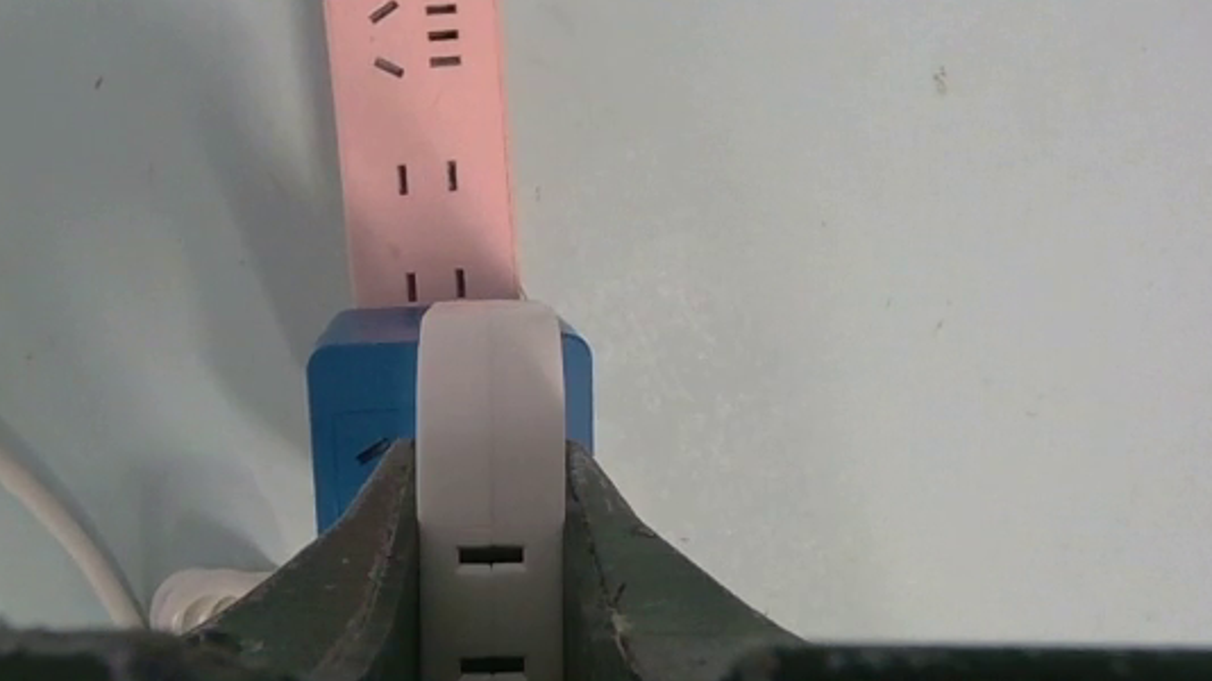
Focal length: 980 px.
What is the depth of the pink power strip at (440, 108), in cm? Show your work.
True size ≈ 4.4 cm
Edges: (336, 117), (504, 103)
Apparent size = √((504 - 336)² + (117 - 103)²) = 169 px
Depth = focal length × true size / apparent size = 980 × 4.4 / 169 = 25.5 cm
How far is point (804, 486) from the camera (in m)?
0.31
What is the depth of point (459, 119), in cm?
25.6
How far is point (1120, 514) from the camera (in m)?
0.32
